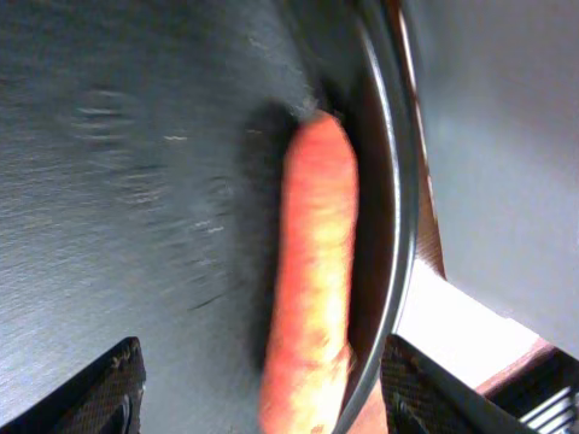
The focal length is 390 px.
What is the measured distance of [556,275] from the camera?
130 millimetres

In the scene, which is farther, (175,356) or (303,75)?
(175,356)

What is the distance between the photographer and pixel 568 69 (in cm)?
9.2

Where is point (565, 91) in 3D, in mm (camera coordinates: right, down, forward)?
(65, -30, 96)

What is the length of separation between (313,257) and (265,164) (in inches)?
1.33

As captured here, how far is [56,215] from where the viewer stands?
4.26 inches

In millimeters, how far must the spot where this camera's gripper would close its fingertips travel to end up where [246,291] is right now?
53

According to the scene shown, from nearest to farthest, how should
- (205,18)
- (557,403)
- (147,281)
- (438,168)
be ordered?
(205,18) < (147,281) < (438,168) < (557,403)

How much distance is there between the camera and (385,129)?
0.128 m

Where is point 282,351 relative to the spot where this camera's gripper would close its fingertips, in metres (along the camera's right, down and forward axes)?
(0.004, 0.014, 0.043)

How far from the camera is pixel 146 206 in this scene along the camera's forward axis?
118 mm

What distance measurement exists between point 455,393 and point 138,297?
0.333 feet

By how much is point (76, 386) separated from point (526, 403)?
0.954 ft

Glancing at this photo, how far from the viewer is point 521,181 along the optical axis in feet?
0.399

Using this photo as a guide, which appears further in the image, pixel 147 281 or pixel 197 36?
pixel 147 281

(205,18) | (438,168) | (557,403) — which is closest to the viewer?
(205,18)

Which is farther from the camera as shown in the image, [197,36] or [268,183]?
[268,183]

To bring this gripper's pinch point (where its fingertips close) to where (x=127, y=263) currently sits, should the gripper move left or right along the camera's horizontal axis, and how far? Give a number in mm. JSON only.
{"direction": "left", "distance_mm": 46}

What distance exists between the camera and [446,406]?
2.53 inches

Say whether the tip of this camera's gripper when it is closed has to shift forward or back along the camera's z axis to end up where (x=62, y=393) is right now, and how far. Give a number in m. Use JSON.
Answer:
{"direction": "back", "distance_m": 0.031}

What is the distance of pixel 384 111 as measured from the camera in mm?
126

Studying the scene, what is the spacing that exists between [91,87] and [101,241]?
1.80 inches

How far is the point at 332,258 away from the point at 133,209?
6.4 centimetres

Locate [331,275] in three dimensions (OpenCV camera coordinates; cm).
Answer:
(1.3, 1.9, 13.0)

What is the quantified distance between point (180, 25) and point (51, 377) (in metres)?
0.123

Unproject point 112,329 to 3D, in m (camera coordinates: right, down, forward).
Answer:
(-0.061, 0.039, 0.132)

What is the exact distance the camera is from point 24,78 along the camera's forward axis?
0.092 m
